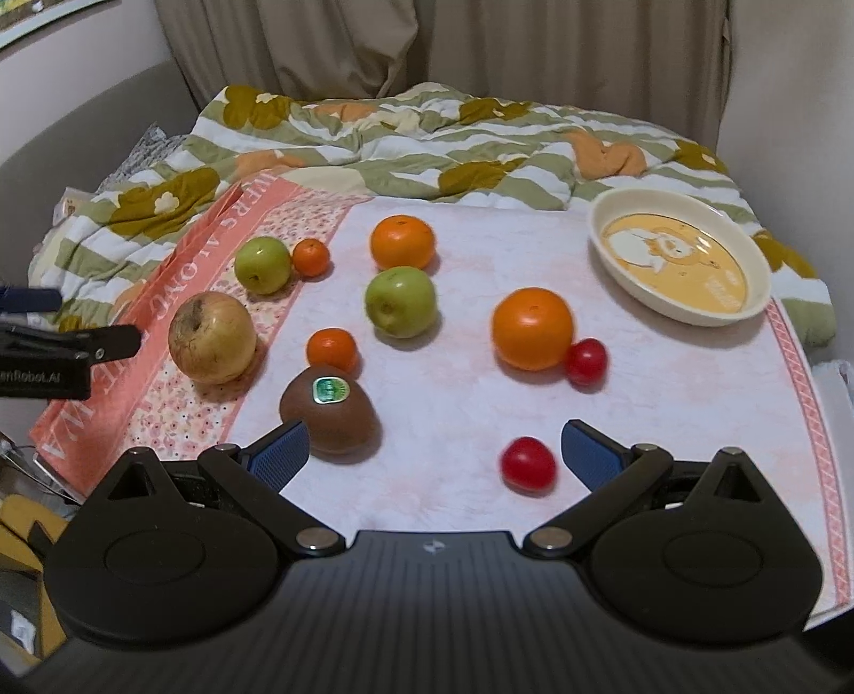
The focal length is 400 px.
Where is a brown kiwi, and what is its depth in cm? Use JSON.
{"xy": [333, 405], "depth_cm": 22.9}
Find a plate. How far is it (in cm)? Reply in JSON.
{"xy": [677, 254], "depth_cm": 34.8}
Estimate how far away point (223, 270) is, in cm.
39.0
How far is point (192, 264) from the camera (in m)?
0.398
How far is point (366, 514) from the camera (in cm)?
22.0
